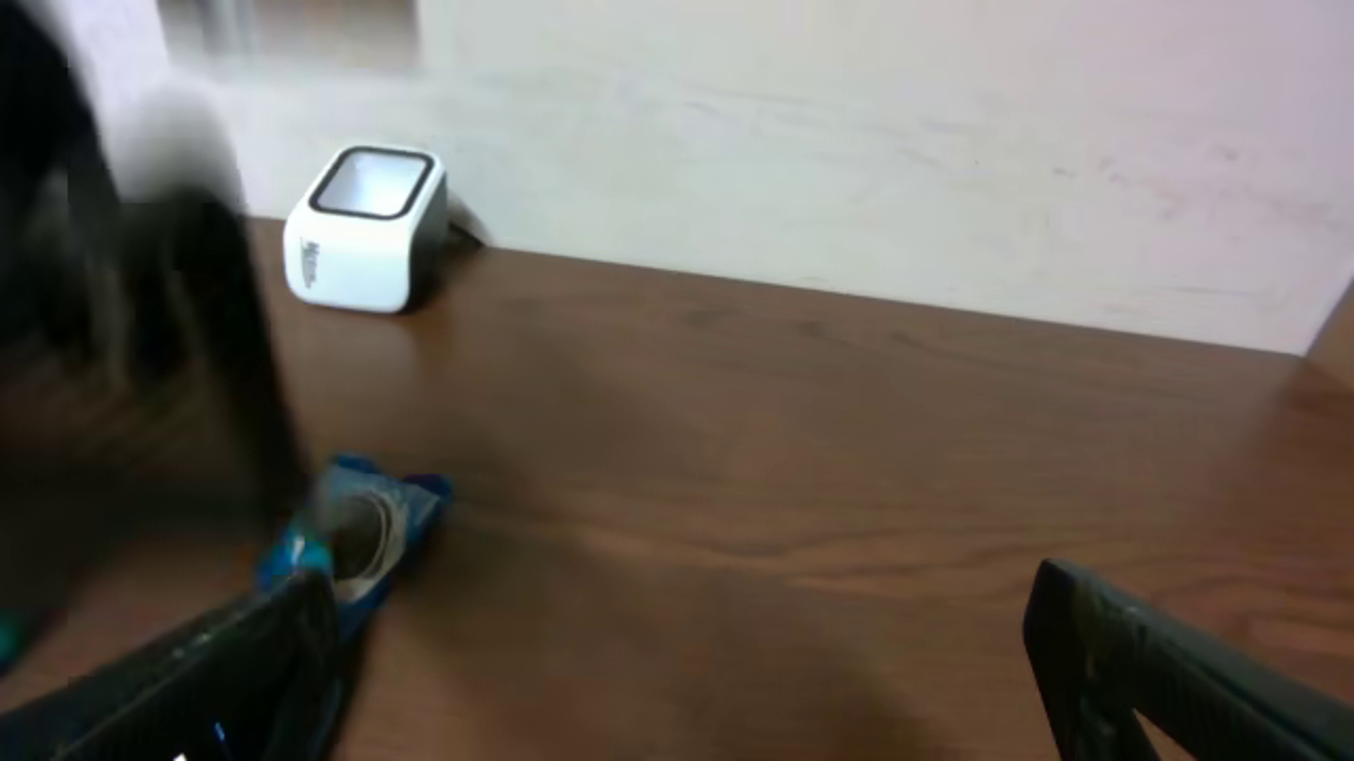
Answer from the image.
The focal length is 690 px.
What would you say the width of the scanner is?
around 10.6 centimeters
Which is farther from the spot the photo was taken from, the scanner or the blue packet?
the scanner
